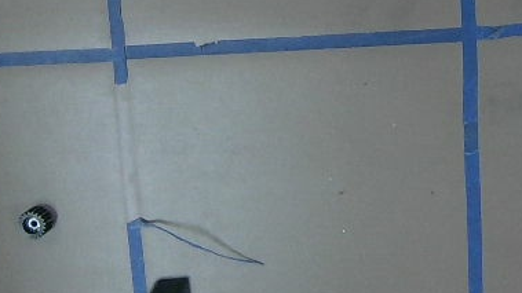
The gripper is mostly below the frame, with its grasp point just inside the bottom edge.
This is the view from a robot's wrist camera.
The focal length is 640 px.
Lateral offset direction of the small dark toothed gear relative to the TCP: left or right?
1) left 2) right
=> 1
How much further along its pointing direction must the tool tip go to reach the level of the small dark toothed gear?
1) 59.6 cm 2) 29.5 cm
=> 2
